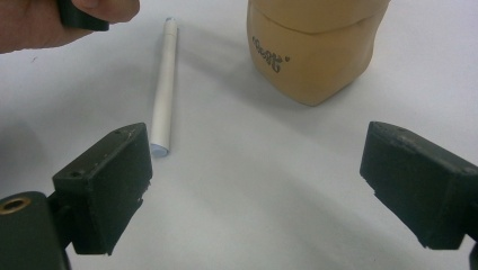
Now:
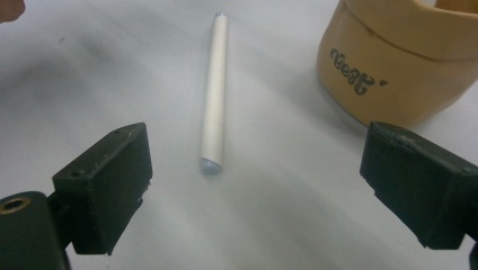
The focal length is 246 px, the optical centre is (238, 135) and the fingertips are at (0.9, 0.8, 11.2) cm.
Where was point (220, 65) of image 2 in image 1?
[169, 64]
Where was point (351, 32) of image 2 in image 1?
[257, 20]
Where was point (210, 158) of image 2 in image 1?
[157, 142]
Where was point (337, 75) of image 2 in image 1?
[261, 58]
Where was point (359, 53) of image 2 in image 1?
[265, 37]
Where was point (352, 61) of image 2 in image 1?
[264, 44]
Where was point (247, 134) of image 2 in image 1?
[192, 119]
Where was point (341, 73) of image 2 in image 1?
[261, 56]
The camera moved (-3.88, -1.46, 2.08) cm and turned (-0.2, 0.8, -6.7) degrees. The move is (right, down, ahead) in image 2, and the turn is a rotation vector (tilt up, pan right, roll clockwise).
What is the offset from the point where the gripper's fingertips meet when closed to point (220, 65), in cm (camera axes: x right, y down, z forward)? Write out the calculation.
Match in image 1: (169, 64)
Lens distortion: small
Corrected for the turn = (169, 64) rotated by (0.2, -0.8, 6.7) degrees = (174, 55)
Parallax in x = 174 - 220 = -46 px
Pixels from centre = 174 - 238 = -64 px
Depth = (focal length * move right - pixels from centre * move ahead) / parallax = (246 * (-3.88) - (-64) * 2.08) / (-46) = (-954.48 - (-133.12)) / (-46) = -821.36 / (-46) = 17.9 cm
Right of the camera = (x - centre x) * depth / focal length = (220 - 238) * 17.9 / 246 = -1.3 cm
Down from the camera = (y - centre y) * depth / focal length = (65 - 135) * 17.9 / 246 = -5.1 cm
Offset = (right, down, depth) - fingertips = (-1.3, -5.1, 17.9) - (0.9, 0.8, 11.2) = (-2.2, -5.9, 6.7) cm
Is that point where the fingertips would close? no
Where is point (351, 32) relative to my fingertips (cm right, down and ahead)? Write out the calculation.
Match in image 1: (257, 20)
Lens distortion: small
Corrected for the turn = (257, 20) rotated by (0.2, -0.8, 6.7) degrees = (267, 22)
Parallax in x = 267 - 351 = -84 px
Pixels from centre = 267 - 238 = 29 px
Depth = (focal length * move right - pixels from centre * move ahead) / parallax = (246 * (-3.88) - 29 * 2.08) / (-84) = (-954.48 - 60.32) / (-84) = -1014.8 / (-84) = 12.1 cm
Right of the camera = (x - centre x) * depth / focal length = (351 - 238) * 12.1 / 246 = 5.6 cm
Down from the camera = (y - centre y) * depth / focal length = (32 - 135) * 12.1 / 246 = -5.1 cm
Offset = (right, down, depth) - fingertips = (5.6, -5.1, 12.1) - (0.9, 0.8, 11.2) = (4.7, -5.9, 0.9) cm
Is that point where the fingertips would close? no
